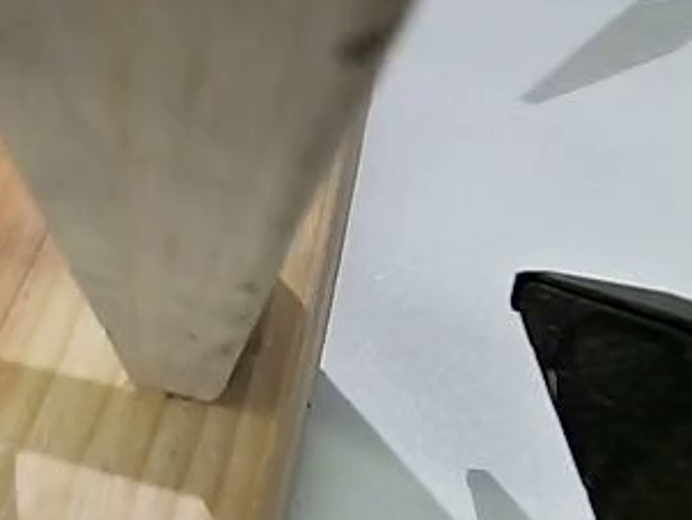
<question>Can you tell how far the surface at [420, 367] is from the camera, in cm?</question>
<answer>approximately 16 centimetres</answer>
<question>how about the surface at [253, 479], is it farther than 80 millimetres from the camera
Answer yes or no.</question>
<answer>yes</answer>
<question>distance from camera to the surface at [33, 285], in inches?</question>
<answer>approximately 6 inches</answer>
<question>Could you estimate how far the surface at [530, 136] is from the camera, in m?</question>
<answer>approximately 0.20 metres</answer>
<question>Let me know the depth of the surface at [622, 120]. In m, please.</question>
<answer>approximately 0.20 metres</answer>
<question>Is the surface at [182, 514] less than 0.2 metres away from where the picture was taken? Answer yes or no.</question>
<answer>yes</answer>
